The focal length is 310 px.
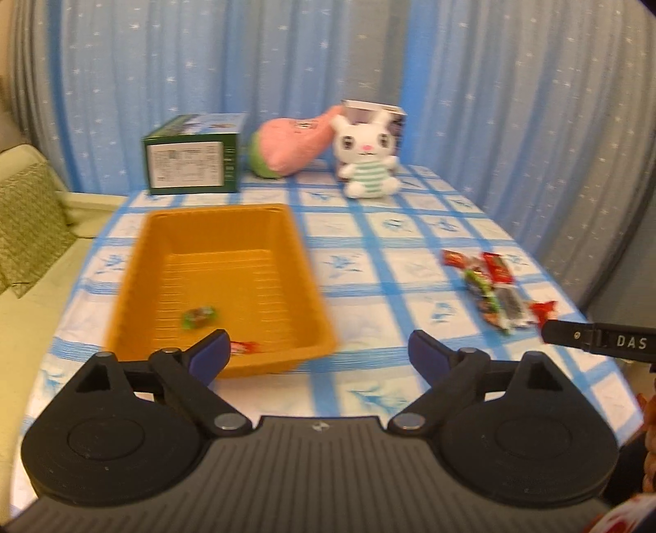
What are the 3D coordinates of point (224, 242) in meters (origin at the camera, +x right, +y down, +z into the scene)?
(-0.142, -0.026, 0.444)

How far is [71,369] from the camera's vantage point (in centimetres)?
24.4

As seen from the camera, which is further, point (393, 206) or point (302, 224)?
point (393, 206)

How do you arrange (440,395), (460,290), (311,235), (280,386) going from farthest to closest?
(311,235), (460,290), (280,386), (440,395)

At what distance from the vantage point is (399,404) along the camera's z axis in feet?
0.917

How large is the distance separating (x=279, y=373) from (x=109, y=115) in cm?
116.5

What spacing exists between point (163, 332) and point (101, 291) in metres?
0.133

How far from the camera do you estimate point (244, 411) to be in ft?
0.848

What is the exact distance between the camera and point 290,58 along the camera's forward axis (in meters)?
0.758

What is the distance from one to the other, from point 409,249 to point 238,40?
0.802 metres

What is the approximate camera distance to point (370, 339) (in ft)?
1.142

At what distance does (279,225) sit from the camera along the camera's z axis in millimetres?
441

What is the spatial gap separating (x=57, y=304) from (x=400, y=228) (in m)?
1.009

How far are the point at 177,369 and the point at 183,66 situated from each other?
0.988m

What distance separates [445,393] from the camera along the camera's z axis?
0.069 m

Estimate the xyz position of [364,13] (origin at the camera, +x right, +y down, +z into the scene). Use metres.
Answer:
(0.117, -0.642, 0.603)

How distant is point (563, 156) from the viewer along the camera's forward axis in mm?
795

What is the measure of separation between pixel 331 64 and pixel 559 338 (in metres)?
0.877

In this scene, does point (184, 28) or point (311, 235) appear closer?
point (311, 235)

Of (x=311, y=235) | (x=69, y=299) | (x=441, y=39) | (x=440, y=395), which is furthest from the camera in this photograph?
(x=441, y=39)

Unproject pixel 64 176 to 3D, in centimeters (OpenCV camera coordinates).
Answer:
(-114.9, -37.4, 97.9)

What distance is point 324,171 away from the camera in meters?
0.754
